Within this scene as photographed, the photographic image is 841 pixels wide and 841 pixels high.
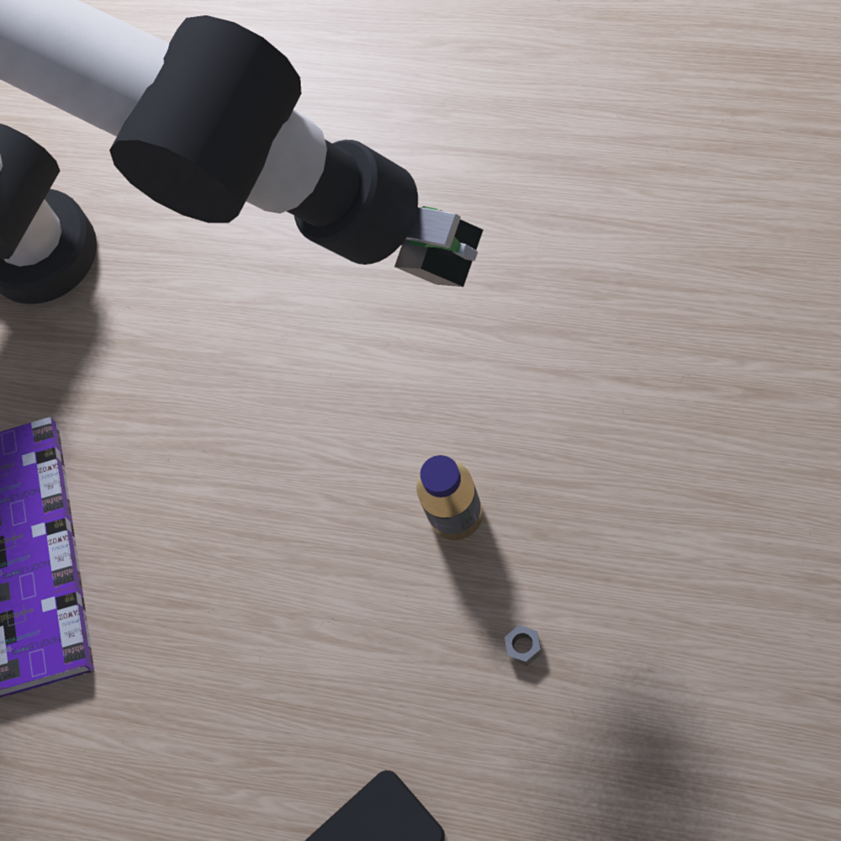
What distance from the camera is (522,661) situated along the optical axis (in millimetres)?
1174

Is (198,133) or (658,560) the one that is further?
(658,560)

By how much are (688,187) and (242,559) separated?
50.2 centimetres

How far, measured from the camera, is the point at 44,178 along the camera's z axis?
4.279 feet

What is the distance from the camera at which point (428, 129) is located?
1398 millimetres

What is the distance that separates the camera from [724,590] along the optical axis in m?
1.181

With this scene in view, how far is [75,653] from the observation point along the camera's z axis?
1.226m

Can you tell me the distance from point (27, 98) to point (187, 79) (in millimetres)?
700

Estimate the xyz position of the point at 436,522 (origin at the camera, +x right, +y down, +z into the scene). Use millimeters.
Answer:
(12, 81, 1204)

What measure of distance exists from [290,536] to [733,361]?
394 mm

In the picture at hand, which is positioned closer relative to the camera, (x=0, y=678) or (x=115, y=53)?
(x=115, y=53)

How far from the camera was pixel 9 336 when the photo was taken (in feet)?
4.531

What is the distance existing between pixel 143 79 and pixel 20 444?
20.97 inches

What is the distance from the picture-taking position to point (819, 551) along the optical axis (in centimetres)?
118.2

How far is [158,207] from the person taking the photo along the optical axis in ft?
4.633

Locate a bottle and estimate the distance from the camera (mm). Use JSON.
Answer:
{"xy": [449, 498], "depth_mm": 1168}

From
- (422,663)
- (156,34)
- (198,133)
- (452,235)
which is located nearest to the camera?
(198,133)

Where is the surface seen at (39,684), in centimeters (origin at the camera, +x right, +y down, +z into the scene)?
(-31.0, 21.5, 124.0)
